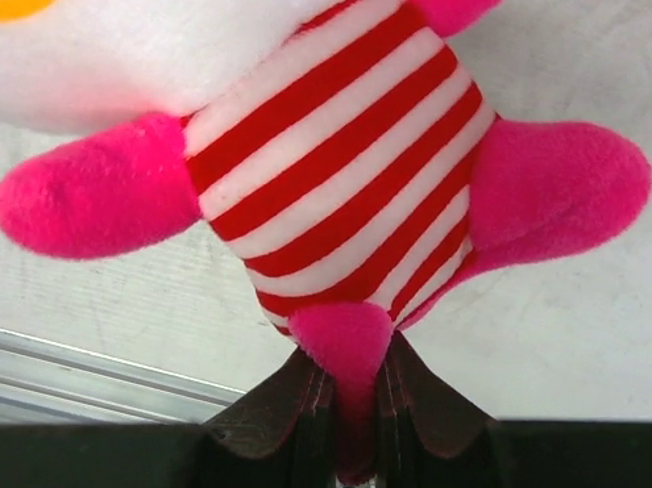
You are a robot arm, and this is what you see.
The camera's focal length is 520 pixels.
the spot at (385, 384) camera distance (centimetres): 9.7
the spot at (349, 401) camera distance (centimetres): 10.7
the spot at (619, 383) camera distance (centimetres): 31.7
